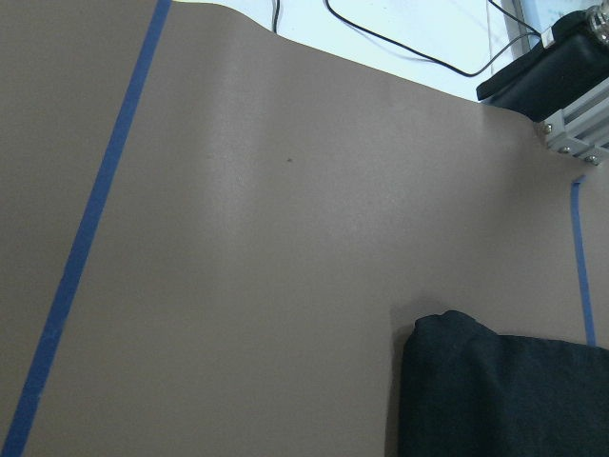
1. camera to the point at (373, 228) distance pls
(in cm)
Close to 34.1 cm.
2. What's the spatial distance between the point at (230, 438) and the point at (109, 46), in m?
My estimate is 0.283 m.
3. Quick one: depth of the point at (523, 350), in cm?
It's 33.6 cm away.
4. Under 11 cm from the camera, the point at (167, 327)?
no
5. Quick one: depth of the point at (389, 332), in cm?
I'd estimate 31.6 cm.
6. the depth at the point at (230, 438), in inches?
Looks like 10.3 in.
